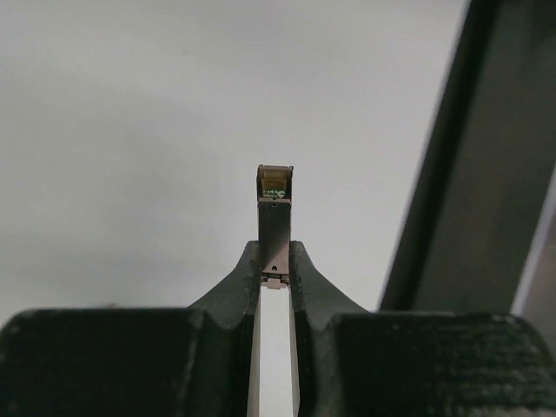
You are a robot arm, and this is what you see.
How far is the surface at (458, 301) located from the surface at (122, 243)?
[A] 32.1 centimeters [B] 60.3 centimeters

A

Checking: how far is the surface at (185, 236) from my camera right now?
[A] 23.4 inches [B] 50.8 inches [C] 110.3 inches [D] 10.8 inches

D

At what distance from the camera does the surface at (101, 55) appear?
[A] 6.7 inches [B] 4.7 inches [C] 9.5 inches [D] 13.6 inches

C

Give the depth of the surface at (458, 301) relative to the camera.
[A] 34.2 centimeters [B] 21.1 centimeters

A

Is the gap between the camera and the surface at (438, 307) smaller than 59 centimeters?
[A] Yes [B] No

A

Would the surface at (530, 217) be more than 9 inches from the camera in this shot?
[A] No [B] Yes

B

